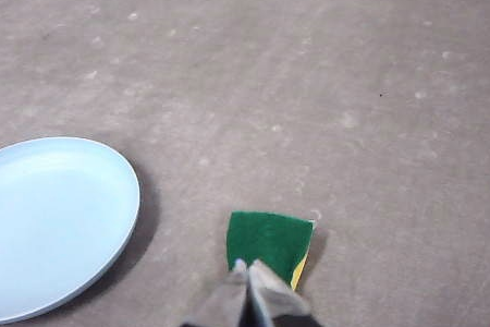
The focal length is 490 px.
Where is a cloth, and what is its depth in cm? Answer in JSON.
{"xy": [268, 239], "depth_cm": 37.1}
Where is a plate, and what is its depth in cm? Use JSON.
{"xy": [21, 227], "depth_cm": 44.1}
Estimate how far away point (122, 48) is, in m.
0.644
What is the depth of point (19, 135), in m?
0.538
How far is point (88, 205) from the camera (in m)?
0.452
